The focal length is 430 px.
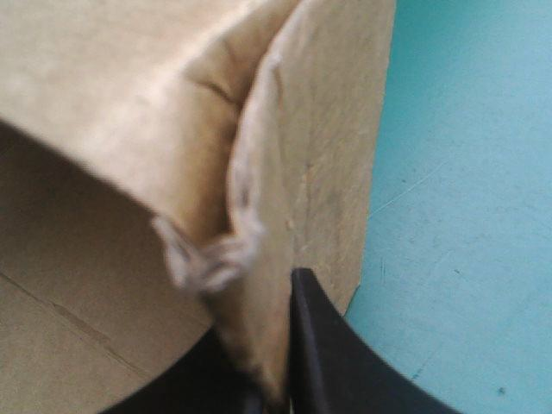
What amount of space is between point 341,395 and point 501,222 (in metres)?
0.201

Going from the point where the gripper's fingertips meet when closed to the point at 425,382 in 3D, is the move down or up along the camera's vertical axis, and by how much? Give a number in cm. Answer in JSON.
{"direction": "down", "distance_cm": 6.0}

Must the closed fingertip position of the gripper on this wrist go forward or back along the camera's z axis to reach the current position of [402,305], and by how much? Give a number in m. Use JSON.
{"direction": "forward", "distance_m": 0.098}

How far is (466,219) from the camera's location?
0.770 ft

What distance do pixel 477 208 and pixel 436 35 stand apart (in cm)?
13.0

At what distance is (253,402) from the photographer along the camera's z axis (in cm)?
6.1

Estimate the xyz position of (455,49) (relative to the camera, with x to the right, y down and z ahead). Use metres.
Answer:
(0.121, -0.092, 0.287)

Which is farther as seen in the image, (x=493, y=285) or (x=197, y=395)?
(x=493, y=285)

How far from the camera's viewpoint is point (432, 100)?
273 millimetres

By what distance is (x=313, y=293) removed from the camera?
0.100 m

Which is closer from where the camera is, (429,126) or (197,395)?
(197,395)

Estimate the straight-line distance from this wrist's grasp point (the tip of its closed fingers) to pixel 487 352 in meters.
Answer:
0.137

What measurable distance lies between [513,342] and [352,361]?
0.168 meters

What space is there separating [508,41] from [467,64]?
0.031 m

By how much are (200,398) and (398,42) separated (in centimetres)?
28.8

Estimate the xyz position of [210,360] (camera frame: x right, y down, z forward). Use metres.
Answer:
(-0.011, 0.030, 0.074)

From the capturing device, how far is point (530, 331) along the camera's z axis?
204mm

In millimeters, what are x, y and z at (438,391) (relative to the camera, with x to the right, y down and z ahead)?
(76, 95, 201)

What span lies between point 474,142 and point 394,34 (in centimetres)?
10.1

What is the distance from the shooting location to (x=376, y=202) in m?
0.249

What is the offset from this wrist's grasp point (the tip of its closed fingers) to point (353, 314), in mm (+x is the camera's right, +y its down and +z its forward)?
(39, 34, 101)

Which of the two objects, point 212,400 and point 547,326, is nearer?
point 212,400

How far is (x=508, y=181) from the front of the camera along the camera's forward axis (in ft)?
0.787

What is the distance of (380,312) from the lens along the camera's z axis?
22.1 centimetres

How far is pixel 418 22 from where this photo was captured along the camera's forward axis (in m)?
0.304
